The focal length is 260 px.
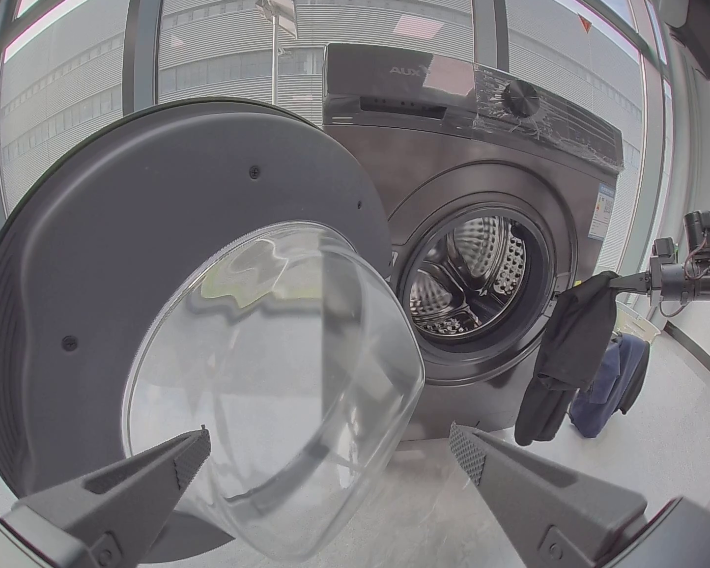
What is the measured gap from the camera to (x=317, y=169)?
18.1 centimetres

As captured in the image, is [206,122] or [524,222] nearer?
[206,122]

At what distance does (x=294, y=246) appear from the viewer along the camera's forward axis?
0.184 meters

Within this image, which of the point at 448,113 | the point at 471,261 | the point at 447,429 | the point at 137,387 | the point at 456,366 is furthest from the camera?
the point at 471,261

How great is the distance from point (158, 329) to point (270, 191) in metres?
0.104

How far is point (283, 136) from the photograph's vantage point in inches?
5.73

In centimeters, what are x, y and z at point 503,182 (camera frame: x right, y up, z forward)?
(24.5, 16.7, 37.8)

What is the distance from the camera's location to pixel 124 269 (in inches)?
3.38

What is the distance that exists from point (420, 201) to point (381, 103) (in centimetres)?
15.2

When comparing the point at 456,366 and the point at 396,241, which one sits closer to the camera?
the point at 396,241

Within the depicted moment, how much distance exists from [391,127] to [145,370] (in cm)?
38.3

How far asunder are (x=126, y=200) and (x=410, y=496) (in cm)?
72.3

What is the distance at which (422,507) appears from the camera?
0.465 meters

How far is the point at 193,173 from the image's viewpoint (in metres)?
0.105

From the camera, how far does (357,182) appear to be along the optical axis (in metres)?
0.233

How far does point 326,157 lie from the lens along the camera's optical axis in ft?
0.613

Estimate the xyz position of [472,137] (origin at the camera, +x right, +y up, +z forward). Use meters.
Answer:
(0.177, 0.216, 0.337)

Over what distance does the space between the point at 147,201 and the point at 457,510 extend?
2.498 feet

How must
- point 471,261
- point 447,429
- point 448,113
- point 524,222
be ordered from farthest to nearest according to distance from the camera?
1. point 471,261
2. point 447,429
3. point 524,222
4. point 448,113

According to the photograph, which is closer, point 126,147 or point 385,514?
point 126,147

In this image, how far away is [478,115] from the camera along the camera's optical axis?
12.50 inches

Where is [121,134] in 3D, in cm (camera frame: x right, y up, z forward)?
(-10.5, 7.3, 8.0)

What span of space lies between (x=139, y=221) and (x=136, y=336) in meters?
0.056
